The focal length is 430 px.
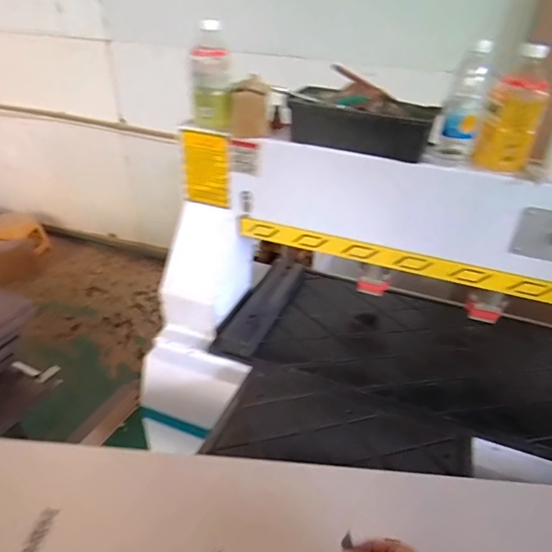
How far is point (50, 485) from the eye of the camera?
726 millimetres

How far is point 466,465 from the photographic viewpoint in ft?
2.778

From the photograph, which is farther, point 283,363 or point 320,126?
point 283,363

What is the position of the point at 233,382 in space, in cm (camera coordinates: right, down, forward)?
(-9.9, 24.9, 101.7)

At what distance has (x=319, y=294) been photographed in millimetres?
1259

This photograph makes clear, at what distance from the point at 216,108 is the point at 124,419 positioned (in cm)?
147.1

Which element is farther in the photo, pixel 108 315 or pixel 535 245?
pixel 108 315

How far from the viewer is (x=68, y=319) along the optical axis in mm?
2372

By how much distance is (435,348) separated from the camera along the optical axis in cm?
109.5

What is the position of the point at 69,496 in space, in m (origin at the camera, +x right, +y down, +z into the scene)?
(-0.339, 0.362, 0.716)

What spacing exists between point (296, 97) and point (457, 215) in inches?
16.04

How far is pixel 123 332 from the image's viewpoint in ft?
7.875

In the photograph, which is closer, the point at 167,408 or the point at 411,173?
the point at 411,173

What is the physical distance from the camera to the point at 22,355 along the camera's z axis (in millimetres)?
1895

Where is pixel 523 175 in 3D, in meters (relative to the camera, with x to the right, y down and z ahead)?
(0.470, -0.190, 0.817)

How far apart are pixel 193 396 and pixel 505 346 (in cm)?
78.8

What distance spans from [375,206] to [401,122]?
237 mm

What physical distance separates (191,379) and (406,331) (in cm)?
57.0

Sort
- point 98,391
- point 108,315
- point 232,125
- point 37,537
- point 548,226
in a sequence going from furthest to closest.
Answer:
point 108,315 → point 98,391 → point 232,125 → point 548,226 → point 37,537

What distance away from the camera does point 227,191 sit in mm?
1049

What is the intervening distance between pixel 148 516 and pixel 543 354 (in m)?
0.967

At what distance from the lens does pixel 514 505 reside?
0.736 m

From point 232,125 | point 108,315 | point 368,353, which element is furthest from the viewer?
point 108,315
